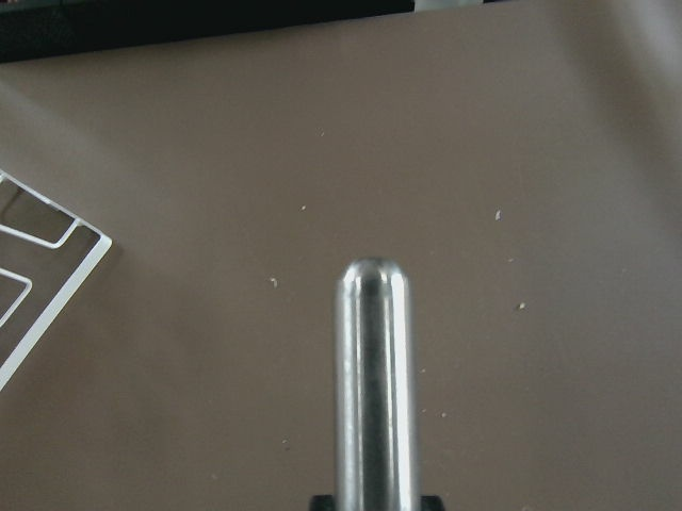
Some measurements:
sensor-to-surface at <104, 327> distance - 0.374 metres
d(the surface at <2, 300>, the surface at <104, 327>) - 0.086 metres
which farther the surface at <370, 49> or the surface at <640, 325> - the surface at <370, 49>
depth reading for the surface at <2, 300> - 0.382 metres
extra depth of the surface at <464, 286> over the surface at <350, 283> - 0.264 metres
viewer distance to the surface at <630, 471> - 0.329 metres
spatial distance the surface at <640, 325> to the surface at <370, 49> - 0.323 metres
